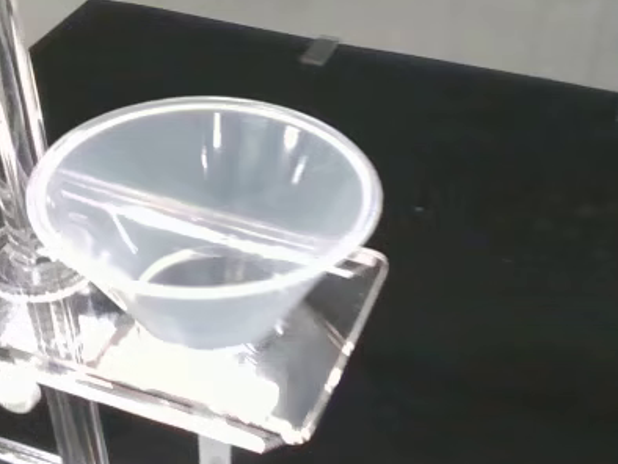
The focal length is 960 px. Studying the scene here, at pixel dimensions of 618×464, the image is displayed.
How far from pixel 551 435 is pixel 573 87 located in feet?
1.131

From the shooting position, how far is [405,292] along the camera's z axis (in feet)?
1.805

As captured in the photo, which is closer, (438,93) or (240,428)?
(240,428)

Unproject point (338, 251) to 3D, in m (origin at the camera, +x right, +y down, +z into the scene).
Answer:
(0.007, 0.005, 0.230)

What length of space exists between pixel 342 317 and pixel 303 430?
42 mm

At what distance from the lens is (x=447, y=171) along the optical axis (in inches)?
25.32

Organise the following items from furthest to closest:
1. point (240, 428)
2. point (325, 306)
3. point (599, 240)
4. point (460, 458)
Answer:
1. point (599, 240)
2. point (460, 458)
3. point (325, 306)
4. point (240, 428)

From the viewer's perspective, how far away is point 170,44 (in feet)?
2.522

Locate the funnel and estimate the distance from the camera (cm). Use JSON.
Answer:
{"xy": [203, 217], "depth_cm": 29.1}

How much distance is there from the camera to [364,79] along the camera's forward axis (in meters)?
0.734

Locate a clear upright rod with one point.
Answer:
[10,146]

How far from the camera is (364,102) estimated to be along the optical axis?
27.91 inches

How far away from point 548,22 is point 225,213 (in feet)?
2.816

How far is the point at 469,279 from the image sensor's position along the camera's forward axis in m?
0.560

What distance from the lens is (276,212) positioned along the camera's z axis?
28.4 centimetres

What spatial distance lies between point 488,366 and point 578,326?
0.062 meters

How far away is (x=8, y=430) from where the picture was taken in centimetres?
46.8

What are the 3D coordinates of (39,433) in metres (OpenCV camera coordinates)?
(-0.131, 0.098, 0.466)

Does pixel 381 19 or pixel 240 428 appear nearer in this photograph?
pixel 240 428
